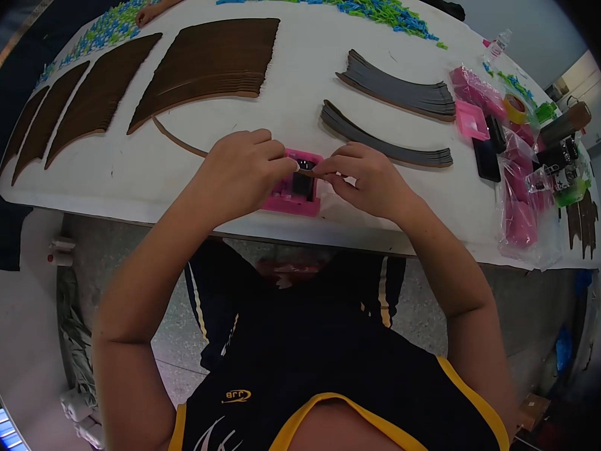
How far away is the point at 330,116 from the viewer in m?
0.400

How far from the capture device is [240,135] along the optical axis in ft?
0.812

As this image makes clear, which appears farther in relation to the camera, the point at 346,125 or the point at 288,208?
the point at 346,125

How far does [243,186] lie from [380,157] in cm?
18.5

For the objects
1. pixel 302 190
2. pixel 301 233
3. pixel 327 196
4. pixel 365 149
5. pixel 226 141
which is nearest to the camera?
pixel 226 141

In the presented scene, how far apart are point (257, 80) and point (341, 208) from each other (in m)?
0.308

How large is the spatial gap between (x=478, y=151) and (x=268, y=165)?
512mm

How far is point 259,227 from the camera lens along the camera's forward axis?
1.379ft

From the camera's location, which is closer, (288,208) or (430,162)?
(288,208)

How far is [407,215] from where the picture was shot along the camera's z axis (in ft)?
0.964

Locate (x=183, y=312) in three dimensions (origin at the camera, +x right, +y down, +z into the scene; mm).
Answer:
(-578, 435, 979)

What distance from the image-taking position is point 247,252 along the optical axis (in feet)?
3.452

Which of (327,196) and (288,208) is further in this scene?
(327,196)

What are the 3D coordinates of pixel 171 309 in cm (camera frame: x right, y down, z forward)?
(-65.2, 42.9, 98.0)

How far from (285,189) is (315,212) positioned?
0.062 metres

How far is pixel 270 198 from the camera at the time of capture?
33.2cm

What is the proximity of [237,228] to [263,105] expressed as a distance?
24.6 cm

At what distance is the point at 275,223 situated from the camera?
0.413m

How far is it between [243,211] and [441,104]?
527 millimetres

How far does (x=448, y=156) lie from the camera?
15.97 inches

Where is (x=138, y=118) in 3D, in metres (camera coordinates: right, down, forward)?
(-0.343, -0.235, 0.364)

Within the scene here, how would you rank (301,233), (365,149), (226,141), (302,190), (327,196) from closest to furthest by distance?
(226,141)
(365,149)
(302,190)
(327,196)
(301,233)

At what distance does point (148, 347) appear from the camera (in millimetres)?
229
